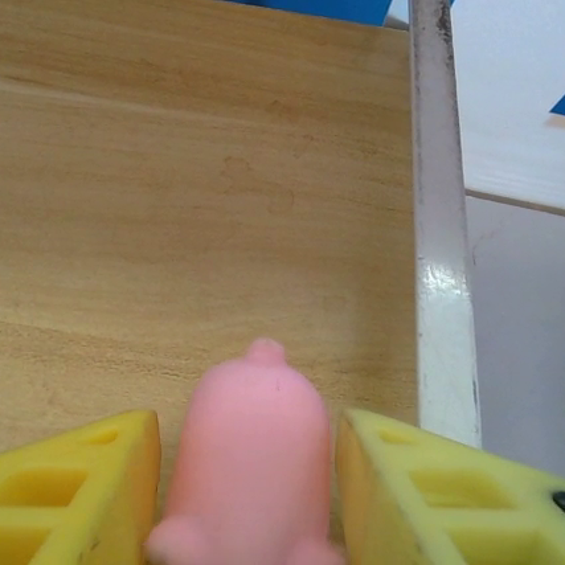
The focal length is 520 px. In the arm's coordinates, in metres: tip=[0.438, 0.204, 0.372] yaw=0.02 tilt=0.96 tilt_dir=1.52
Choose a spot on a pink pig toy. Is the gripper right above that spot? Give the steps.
Pink pig toy: pixel (257, 454)
Spot straight below the gripper: (249, 434)
Offset right in the picture ≈ 0.001 m
Offset up in the picture ≈ -0.003 m
Picture right, in the arm's axes = (cos(yaw), sin(yaw)) = (cos(0.02), sin(0.02)) = (1.000, 0.020)
Picture up, in the arm's axes = (-sin(yaw), cos(yaw)) = (-0.020, 1.000)
Move = offset right * picture right + offset up * picture up = 0.001 * (1.000, 0.020) + (-0.003) * (-0.020, 1.000) = (0.001, -0.003) m
New position = tip + move = (0.438, 0.204) + (0.001, -0.003) = (0.439, 0.201) m
Length of the move = sqrt(0.001^2 + (-0.003)^2) = 0.003 m
Lined up (within 0.02 m)? 0.003 < 0.02, so yes
